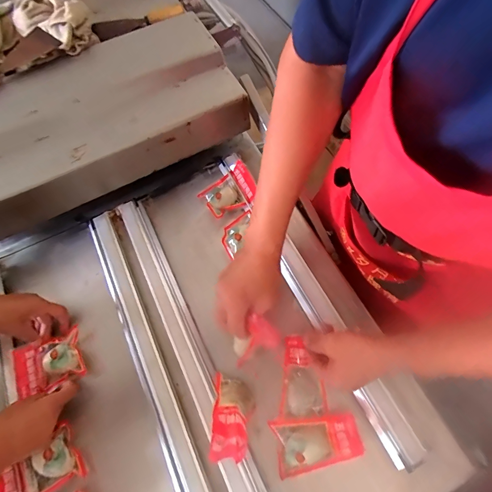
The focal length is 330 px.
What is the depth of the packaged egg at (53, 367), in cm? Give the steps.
Edge pixels: (14, 379), (82, 353)
True size: about 12.2 cm
Size in pixels = sqrt((82 - 14)^2 + (379 - 353)^2) = 73 px
Depth = focal length * true size / size in pixels = 330 * 12.2 / 73 = 55.2 cm
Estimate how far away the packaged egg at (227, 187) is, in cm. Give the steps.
Edge pixels: (207, 207), (250, 171)
True size: about 11.6 cm
Size in pixels = sqrt((250 - 207)^2 + (207 - 171)^2) = 56 px
Depth = focal length * true size / size in pixels = 330 * 11.6 / 56 = 68.4 cm
